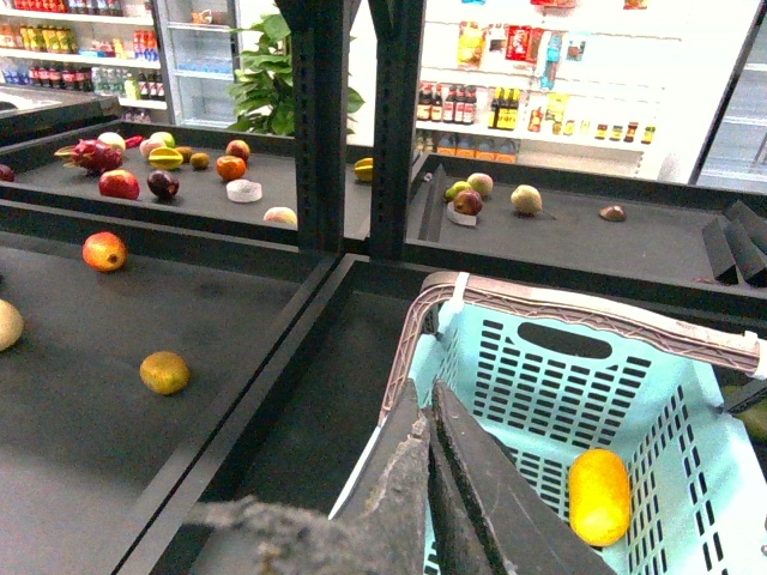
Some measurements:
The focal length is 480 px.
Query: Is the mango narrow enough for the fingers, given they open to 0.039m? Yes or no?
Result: no
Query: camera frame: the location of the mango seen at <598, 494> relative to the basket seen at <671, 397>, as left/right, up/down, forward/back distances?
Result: 0.081m to the left, 0.103m down and 0.005m back
